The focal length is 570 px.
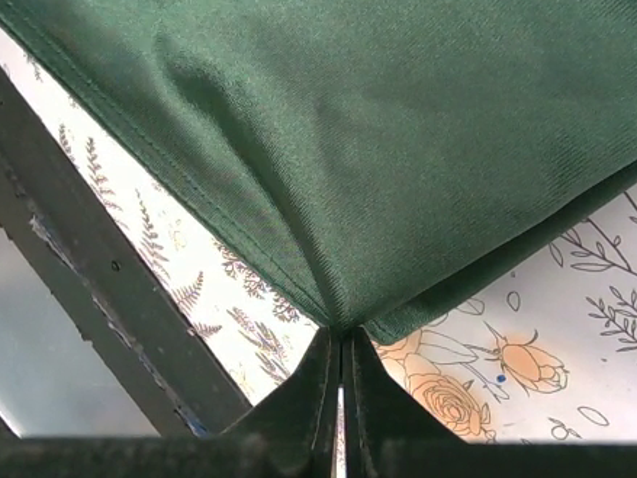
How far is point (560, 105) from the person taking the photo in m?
0.113

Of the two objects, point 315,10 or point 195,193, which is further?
point 195,193

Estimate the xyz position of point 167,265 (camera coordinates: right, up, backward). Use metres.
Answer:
(-0.066, -0.012, -0.256)

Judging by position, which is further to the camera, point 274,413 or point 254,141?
point 254,141

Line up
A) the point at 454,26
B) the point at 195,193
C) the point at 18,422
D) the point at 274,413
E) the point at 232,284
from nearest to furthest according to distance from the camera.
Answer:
the point at 274,413 < the point at 454,26 < the point at 195,193 < the point at 232,284 < the point at 18,422

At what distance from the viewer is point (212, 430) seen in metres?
0.317

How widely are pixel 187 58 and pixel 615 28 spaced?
4.47 inches

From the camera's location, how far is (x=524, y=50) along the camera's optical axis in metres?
0.111

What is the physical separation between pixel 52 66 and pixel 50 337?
275 millimetres

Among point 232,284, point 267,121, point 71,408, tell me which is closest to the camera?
point 267,121

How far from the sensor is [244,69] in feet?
0.515

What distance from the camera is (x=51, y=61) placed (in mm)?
194

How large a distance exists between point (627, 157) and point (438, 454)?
98mm

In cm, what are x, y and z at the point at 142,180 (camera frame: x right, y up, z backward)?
(-7.0, 2.3, -23.4)

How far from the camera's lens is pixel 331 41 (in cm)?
13.7

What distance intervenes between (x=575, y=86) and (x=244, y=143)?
9.1cm

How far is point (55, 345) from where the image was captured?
1.360 feet

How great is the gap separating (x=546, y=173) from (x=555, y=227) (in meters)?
0.013

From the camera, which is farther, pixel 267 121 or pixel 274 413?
pixel 267 121

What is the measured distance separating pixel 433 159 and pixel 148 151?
0.100 metres

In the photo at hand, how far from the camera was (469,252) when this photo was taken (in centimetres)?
14.2

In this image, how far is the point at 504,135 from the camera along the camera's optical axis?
123 millimetres

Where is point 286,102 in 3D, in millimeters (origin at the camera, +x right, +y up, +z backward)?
(-8, 36, -153)
